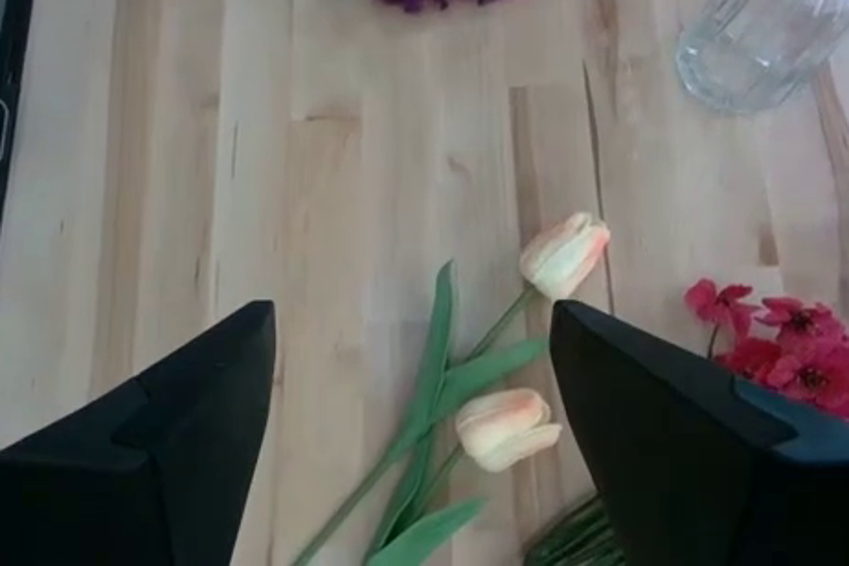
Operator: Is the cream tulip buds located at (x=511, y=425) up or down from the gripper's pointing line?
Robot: down
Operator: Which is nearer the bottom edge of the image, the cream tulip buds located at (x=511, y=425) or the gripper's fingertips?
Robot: the cream tulip buds located at (x=511, y=425)
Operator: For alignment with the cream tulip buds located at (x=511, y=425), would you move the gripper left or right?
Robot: right
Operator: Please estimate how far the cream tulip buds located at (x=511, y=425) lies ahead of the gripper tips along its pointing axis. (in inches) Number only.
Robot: 5.2
